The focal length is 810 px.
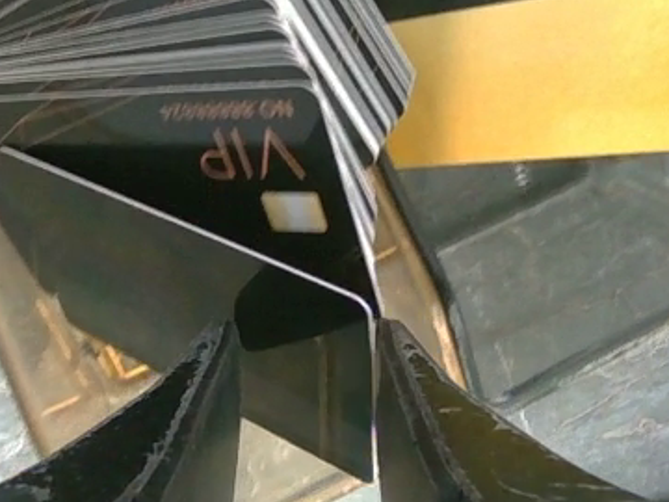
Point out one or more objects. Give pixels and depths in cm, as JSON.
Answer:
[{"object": "black credit cards", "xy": [164, 69], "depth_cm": 13.3}]

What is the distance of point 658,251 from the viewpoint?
0.856ft

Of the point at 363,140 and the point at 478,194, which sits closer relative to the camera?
the point at 363,140

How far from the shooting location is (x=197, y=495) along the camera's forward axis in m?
0.089

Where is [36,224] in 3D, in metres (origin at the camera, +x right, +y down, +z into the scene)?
(-0.063, -0.006, 0.166)

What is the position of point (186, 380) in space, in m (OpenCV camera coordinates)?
(-0.020, 0.018, 0.110)

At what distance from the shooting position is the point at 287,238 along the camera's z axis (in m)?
0.139

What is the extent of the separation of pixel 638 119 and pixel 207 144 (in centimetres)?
8.7

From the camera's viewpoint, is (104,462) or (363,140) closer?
(104,462)

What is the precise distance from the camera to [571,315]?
0.847 ft

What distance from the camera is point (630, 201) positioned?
24.9 cm

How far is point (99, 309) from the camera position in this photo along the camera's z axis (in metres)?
0.174

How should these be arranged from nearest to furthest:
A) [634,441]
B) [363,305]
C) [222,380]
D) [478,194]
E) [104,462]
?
1. [104,462]
2. [222,380]
3. [363,305]
4. [478,194]
5. [634,441]

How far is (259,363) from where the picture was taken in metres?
0.155

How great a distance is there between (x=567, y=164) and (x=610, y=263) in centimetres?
3.9

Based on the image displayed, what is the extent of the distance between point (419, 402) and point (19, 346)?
13.4cm

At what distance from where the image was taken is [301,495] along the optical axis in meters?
0.250

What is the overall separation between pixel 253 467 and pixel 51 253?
0.331 feet
